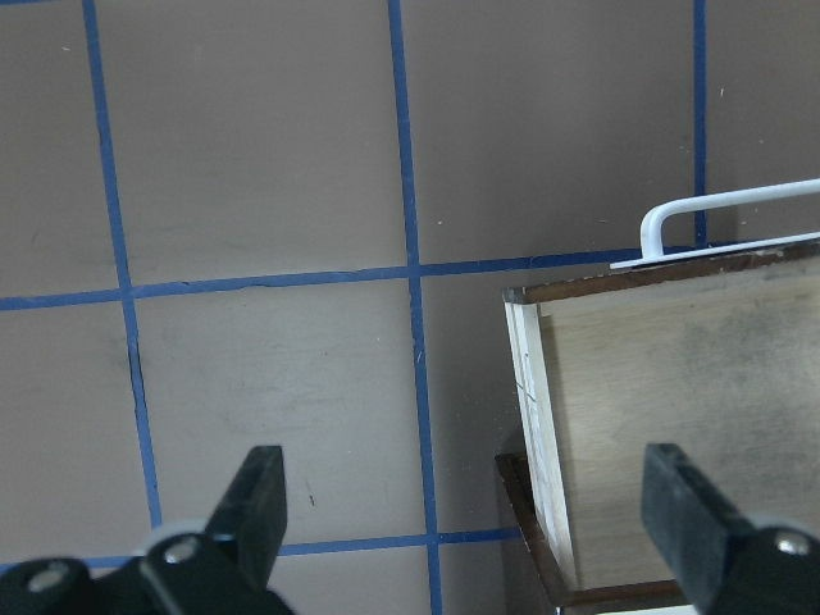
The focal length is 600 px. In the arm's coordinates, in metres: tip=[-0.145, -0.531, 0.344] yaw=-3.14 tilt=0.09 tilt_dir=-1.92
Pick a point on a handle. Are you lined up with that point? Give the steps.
Handle: pixel (770, 192)
Where the gripper would land: (430, 304)
Error right in the image ≈ 0.198 m
Error up in the image ≈ 0.080 m
Image right, in the arm's axes = (cos(yaw), sin(yaw)) = (cos(-3.14), sin(-3.14)) = (-1.000, -0.002)
Image up, in the arm's axes = (-sin(yaw), cos(yaw)) = (0.002, -1.000)
Move = error right × image right + error up × image up = 0.198 × (-1.000, -0.002) + 0.080 × (0.002, -1.000) = (-0.198, -0.080) m
Target = tip + move = (-0.145, -0.531) + (-0.198, -0.080) = (-0.343, -0.611) m
Distance to move = √((-0.198)² + (-0.080)²) = 0.214 m
Lined up (within 0.02 m)? 0.214 ≥ 0.02, so no
